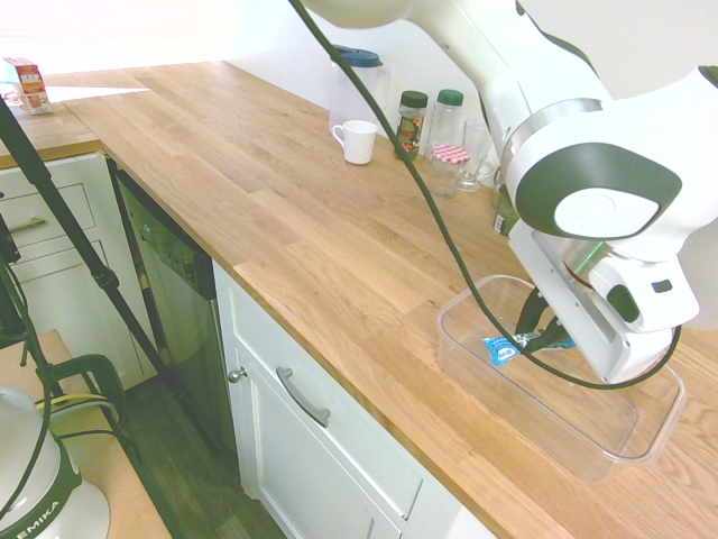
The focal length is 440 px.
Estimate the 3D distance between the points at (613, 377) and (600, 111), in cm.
24.6
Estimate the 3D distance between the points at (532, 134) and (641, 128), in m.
0.067
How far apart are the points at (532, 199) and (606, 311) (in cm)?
16.6
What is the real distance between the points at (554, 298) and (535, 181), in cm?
20.4
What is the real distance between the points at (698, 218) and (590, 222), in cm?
8.5
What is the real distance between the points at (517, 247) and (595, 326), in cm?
12.8
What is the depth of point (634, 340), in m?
0.375
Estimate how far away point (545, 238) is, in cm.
47.1
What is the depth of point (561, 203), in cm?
30.5
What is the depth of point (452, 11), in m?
0.314
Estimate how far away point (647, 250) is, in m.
0.355
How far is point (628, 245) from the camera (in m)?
0.358
